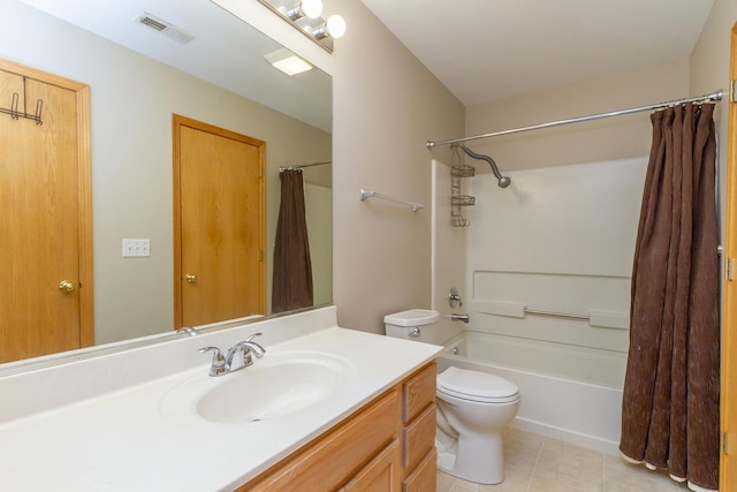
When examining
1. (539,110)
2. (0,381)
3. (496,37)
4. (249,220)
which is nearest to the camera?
(0,381)

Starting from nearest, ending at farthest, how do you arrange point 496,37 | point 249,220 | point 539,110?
point 249,220
point 496,37
point 539,110

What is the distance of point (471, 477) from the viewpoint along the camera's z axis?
168 cm

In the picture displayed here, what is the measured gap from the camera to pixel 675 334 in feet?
5.33

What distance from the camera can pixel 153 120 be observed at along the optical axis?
38.1 inches

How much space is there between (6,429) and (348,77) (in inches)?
66.1

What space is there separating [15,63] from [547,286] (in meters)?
3.02

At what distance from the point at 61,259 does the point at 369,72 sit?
1578 millimetres

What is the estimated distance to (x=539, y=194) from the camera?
2.72m

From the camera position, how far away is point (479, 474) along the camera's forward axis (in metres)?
1.67

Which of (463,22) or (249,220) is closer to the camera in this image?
(249,220)

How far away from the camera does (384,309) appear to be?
1928 millimetres

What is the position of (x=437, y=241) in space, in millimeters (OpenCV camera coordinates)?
(501, -34, 2479)

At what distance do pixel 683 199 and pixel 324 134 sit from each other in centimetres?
176

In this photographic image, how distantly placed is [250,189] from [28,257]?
0.64 m

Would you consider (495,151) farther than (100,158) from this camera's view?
Yes

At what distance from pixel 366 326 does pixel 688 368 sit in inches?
60.0

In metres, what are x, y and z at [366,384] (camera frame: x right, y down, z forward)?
(0.00, 0.38, 0.92)

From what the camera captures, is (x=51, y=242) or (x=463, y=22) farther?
(x=463, y=22)

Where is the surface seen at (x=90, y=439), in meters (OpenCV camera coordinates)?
(-0.54, 0.38, 0.66)

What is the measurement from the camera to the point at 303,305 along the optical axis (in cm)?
146

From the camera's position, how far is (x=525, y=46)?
6.99ft

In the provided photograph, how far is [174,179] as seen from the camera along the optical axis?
1.03 metres
